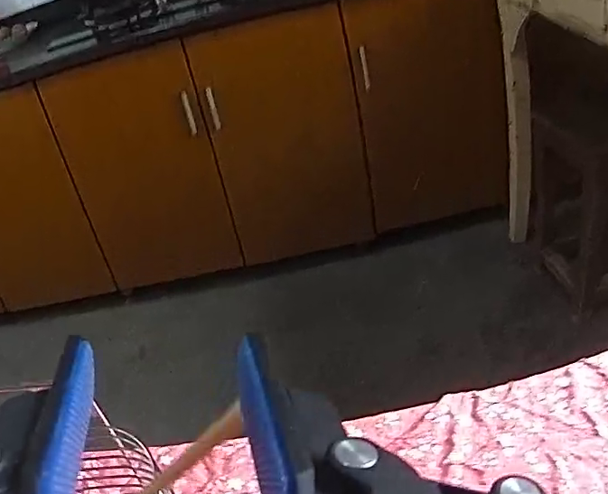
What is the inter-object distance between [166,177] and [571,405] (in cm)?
116.1

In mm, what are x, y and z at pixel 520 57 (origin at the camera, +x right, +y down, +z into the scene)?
(543, -434, 1214)

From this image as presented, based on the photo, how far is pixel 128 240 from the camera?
144.6 centimetres

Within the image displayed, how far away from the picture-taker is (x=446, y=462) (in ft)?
1.180

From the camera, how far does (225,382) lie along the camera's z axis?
127.0 centimetres

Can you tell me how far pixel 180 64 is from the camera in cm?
120.2

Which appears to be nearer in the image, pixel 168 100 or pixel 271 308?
pixel 168 100

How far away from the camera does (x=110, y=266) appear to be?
58.53 inches

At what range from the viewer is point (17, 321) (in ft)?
5.140

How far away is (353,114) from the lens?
133.8 centimetres

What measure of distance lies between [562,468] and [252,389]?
329 millimetres

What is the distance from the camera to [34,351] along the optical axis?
4.707ft

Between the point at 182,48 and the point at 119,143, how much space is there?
0.286 meters

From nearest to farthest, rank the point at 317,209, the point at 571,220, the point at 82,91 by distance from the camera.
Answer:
the point at 82,91 → the point at 571,220 → the point at 317,209

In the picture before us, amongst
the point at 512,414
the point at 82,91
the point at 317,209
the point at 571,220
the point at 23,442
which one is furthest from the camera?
the point at 317,209

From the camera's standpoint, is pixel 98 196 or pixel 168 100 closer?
pixel 168 100

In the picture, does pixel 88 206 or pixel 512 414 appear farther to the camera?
pixel 88 206

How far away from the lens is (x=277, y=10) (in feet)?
3.838

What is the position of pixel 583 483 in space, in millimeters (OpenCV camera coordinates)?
(201, 159, 322)

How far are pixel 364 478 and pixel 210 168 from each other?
1.325m

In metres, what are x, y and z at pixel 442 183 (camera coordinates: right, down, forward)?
(0.385, -0.166, 1.492)

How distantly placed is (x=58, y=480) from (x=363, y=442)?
0.158ft

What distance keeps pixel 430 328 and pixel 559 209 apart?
1.447 feet
